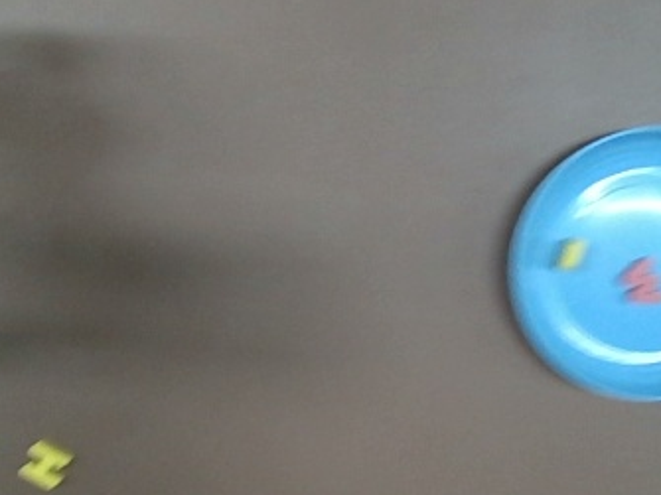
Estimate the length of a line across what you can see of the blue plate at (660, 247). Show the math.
True span ~ 19.7 cm
Edges: (656, 127), (656, 399)
Span in pixels = 399 - 127 = 272 px
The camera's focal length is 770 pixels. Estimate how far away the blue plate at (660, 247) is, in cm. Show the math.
Depth = focal length * true span / span in pixels = 770 * 19.7 / 272 = 55.8 cm
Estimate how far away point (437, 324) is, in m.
0.589
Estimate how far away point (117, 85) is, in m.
0.592
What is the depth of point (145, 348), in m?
0.617
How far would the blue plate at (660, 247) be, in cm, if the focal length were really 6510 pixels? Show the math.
Depth = focal length * true span / span in pixels = 6510 * 19.7 / 272 = 471.5 cm
